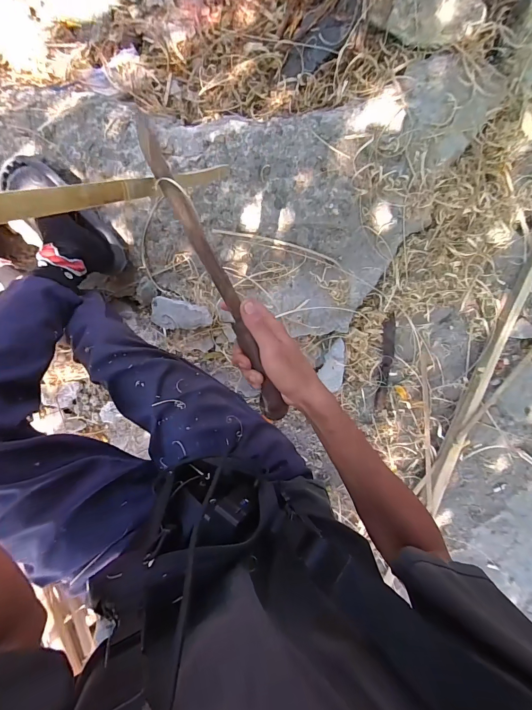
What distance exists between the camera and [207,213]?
0.78 meters

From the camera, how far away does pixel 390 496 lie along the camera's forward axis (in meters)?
0.41

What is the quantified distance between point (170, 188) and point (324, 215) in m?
0.47

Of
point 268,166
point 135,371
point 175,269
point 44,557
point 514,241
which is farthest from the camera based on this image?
point 514,241

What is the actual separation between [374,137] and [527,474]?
95.8 cm

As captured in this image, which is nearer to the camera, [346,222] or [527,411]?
[346,222]

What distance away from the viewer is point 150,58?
2.946 ft

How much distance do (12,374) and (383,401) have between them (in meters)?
0.79

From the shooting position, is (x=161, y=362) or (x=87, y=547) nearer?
(x=87, y=547)

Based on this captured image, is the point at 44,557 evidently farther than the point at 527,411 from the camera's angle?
No

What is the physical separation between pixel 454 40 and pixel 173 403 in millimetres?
1008

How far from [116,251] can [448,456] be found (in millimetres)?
975

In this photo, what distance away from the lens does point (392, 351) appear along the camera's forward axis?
87.8cm

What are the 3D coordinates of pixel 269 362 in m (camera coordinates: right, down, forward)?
(0.004, 0.008, 0.390)

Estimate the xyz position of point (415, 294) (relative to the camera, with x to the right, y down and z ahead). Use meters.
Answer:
(0.374, -0.152, 0.867)

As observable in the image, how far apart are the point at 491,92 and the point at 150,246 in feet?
2.83

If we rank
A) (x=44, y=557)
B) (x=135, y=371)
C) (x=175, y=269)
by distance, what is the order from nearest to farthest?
(x=44, y=557) < (x=135, y=371) < (x=175, y=269)

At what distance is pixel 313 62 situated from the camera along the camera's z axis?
0.88 metres

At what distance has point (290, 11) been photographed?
0.92 meters

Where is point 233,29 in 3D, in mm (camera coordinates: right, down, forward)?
(-87, -877, 932)

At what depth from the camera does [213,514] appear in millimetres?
384

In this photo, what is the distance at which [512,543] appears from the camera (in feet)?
3.16

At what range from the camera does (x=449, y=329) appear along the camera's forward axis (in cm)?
90.8
